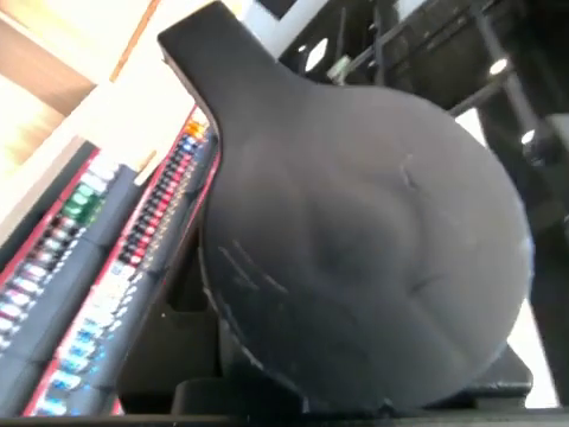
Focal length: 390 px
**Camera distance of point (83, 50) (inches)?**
31.1in

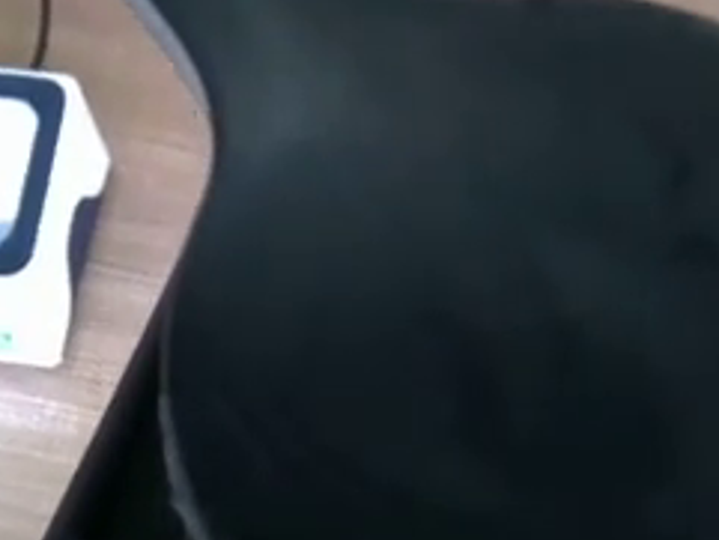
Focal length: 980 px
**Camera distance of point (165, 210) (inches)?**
18.2in

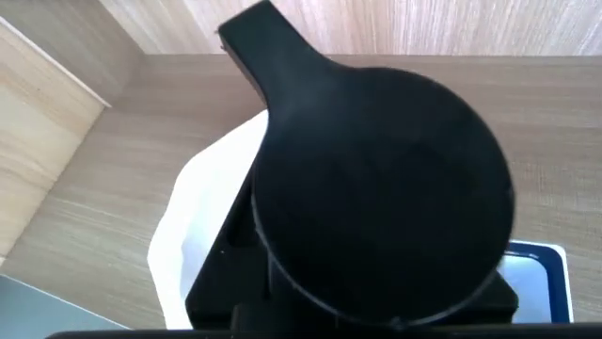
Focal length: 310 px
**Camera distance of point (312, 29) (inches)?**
18.8in

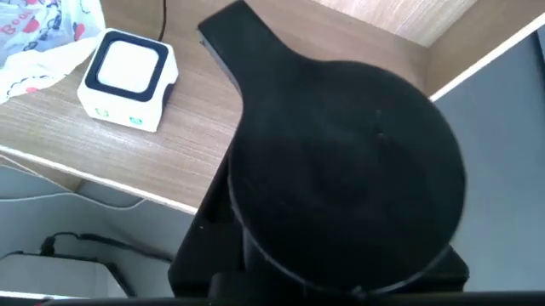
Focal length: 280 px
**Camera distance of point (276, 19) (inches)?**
21.4in

